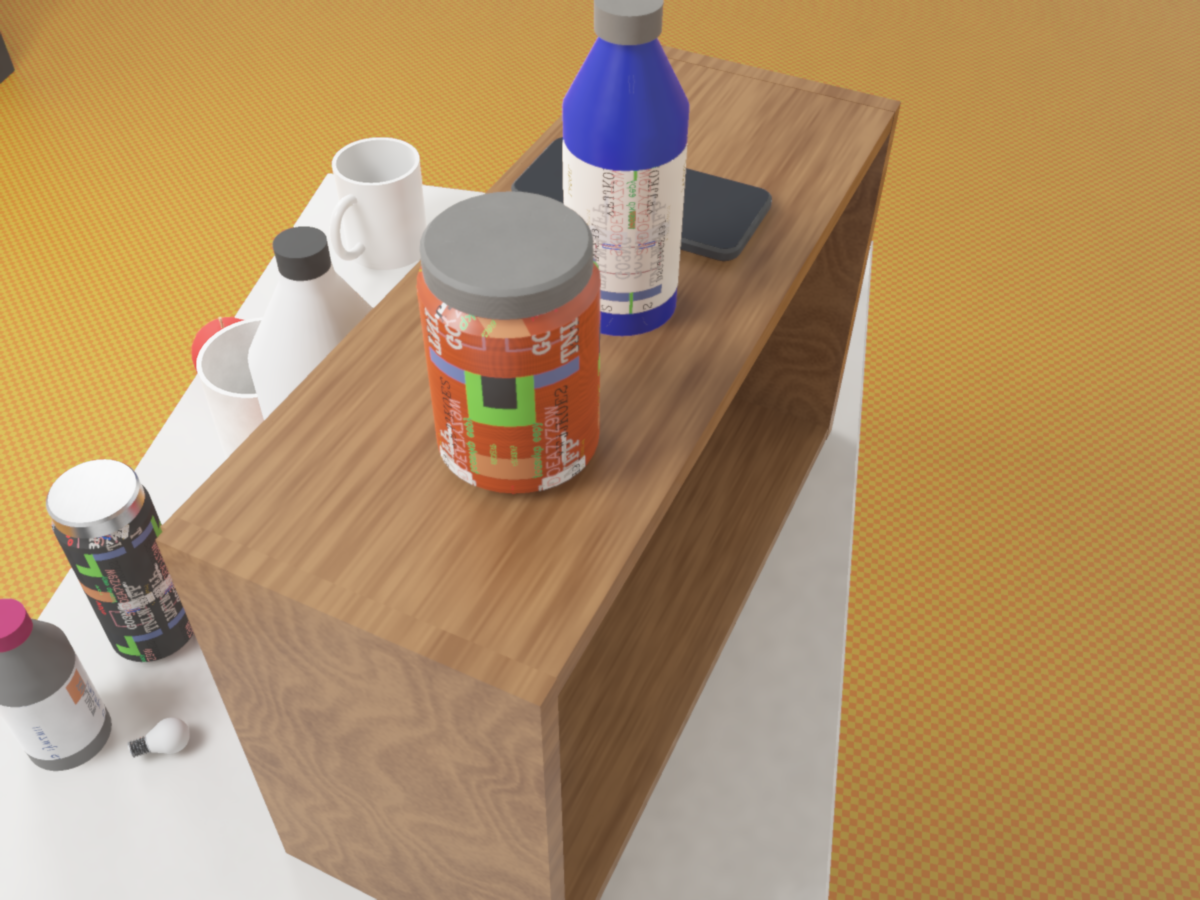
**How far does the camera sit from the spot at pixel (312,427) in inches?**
~22.0in.

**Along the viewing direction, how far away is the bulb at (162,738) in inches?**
~30.0in.

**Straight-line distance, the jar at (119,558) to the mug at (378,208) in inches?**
~18.2in.

